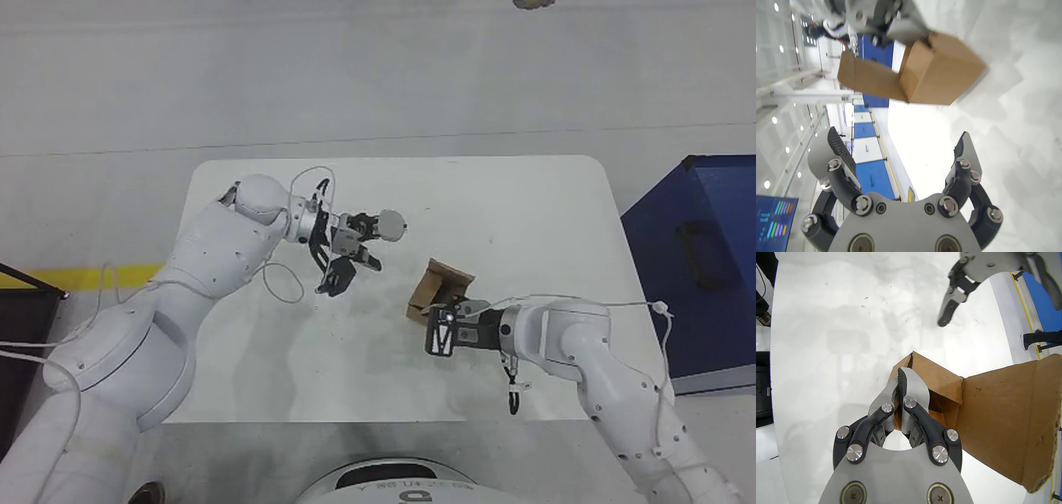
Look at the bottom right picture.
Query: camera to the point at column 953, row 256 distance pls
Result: 0.323 metres.
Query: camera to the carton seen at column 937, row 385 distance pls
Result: 0.122 metres.
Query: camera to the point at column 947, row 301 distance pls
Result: 0.158 metres.
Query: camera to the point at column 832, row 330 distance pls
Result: 0.200 metres.
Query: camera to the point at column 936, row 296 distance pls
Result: 0.280 metres.
